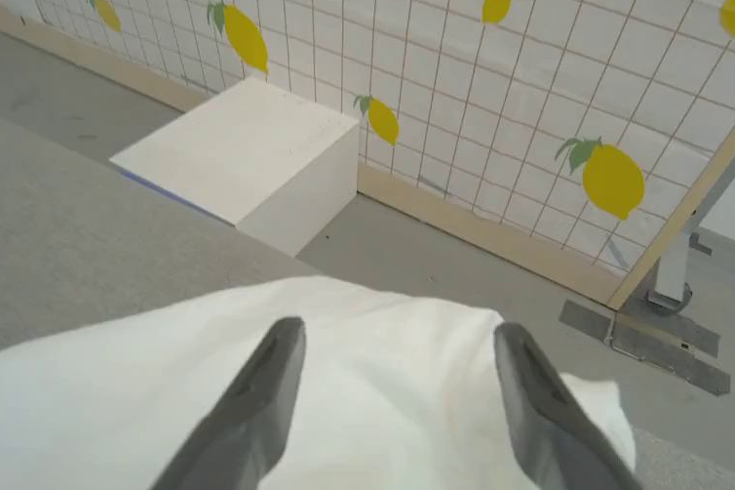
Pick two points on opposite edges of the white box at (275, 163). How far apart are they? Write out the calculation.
Actual size ~ 29.2 cm
Edge pixels: (181, 114), (349, 201)
Size in the image = sqrt((349 - 181)**2 + (201 - 114)**2) = 189 px
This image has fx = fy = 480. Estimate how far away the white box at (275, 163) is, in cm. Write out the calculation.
Distance = focal length * actual size / size in the image = 480 * 29.2 / 189 = 74.2 cm
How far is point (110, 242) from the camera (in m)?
0.256
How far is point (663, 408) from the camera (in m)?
0.660
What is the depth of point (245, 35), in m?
0.753
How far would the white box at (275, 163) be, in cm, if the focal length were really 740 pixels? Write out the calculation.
Distance = focal length * actual size / size in the image = 740 * 29.2 / 189 = 114.3 cm
